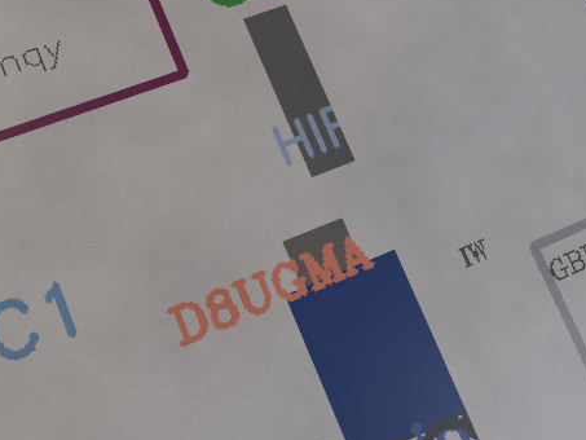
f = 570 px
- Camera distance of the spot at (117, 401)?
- 14.7 centimeters
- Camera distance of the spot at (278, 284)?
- 15.9 centimeters
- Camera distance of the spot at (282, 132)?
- 16.8 centimeters
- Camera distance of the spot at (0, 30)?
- 16.1 centimeters
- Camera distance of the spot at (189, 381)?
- 15.1 centimeters
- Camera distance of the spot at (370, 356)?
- 16.0 centimeters
